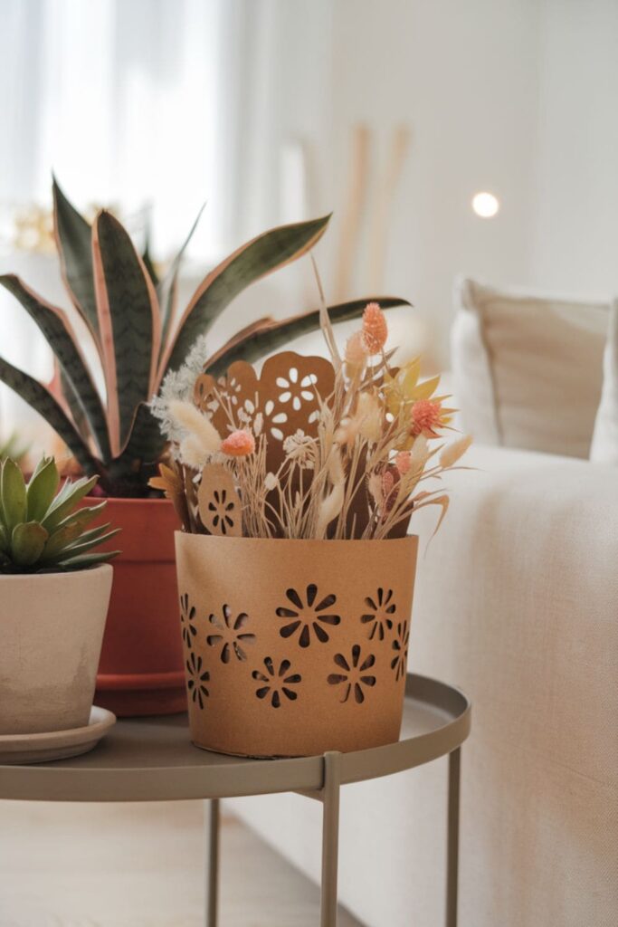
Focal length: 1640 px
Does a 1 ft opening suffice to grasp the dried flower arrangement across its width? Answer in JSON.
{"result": true}
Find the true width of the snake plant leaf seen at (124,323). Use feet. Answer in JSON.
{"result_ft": 0.2}
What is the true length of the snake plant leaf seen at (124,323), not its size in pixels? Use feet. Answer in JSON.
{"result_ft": 0.7}
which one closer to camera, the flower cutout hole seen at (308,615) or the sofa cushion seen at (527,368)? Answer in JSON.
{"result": "flower cutout hole"}
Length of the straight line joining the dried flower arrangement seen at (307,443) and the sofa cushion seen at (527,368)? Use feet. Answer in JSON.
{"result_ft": 2.5}
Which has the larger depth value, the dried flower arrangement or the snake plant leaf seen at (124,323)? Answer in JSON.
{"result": "snake plant leaf"}
